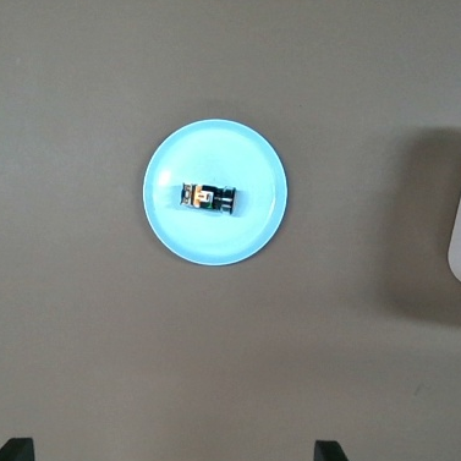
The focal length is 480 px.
Is the width of the blue plate above 9 cm? Write 1 for yes and 0 for no.
1
